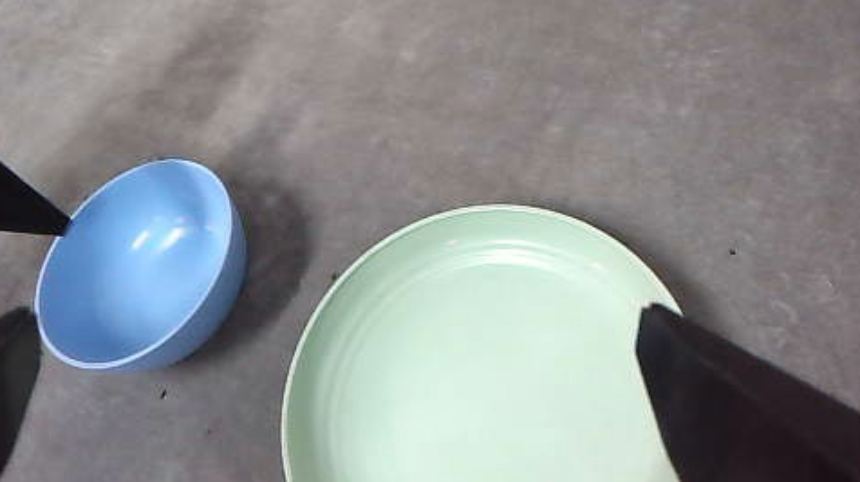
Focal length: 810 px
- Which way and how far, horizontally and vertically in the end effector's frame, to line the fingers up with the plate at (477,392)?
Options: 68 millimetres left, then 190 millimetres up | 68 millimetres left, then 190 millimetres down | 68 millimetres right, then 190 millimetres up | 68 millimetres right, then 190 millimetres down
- 68 millimetres right, then 190 millimetres down
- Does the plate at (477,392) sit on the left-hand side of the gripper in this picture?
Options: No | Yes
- No
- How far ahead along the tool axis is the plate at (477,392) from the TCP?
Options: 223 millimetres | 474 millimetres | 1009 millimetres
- 223 millimetres
